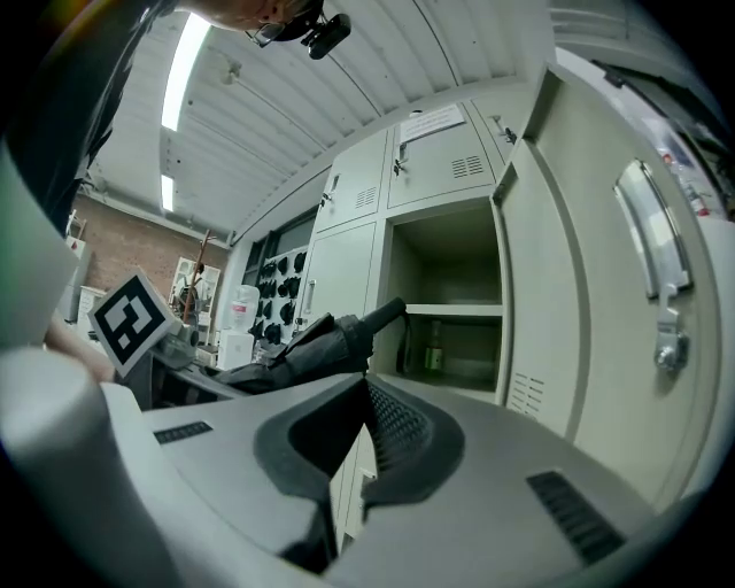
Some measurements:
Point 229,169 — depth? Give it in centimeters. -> I'd say 170.2cm.
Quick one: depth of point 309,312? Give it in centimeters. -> Looks like 50.6cm.
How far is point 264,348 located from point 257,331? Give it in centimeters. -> About 31.0cm, straight-line.
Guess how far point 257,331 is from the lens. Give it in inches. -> It's roughly 87.1in from the lens.
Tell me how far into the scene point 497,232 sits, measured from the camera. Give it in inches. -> Around 10.2in.
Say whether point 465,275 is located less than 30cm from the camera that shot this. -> no
